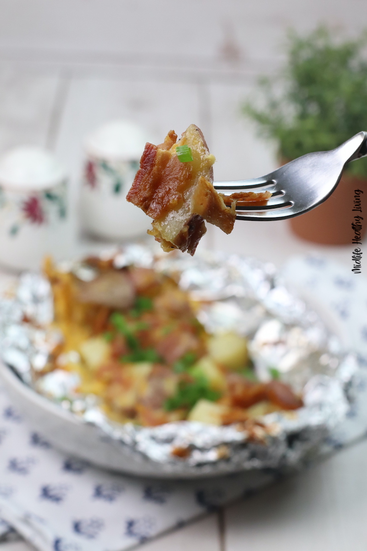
excess range of the salt shaker at (113, 182) relative to the food in foil packet at (153, 350) = 9.2 centimetres
viewer distance to the spot at (20, 68) = 99.2 centimetres
the spot at (69, 308) distance to camera = 58.8 centimetres
farther of the diced potato at (229, 350) and the spot at (172, 222) = the diced potato at (229, 350)
depth at the spot at (230, 132) = 87.2 centimetres
Euclidean distance the salt shaker at (113, 182) to the food in foil packet at (153, 350) = 14.3 centimetres
